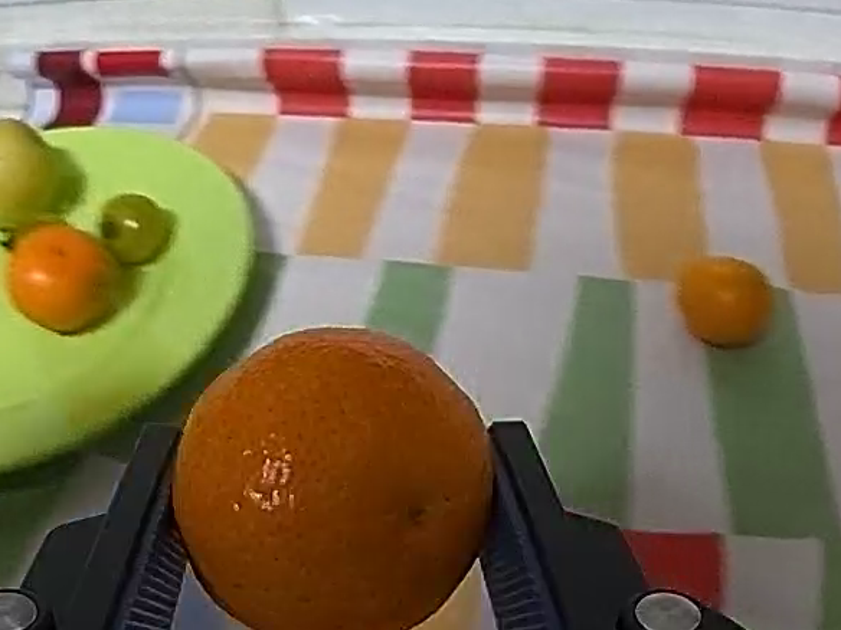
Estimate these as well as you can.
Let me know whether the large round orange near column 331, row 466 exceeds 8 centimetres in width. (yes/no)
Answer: no
